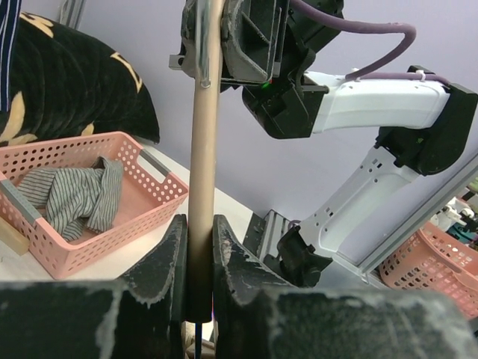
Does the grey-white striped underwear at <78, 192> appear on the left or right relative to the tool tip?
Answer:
From what I can see, left.
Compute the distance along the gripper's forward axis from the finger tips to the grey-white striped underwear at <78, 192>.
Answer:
Approx. 9.6 in.
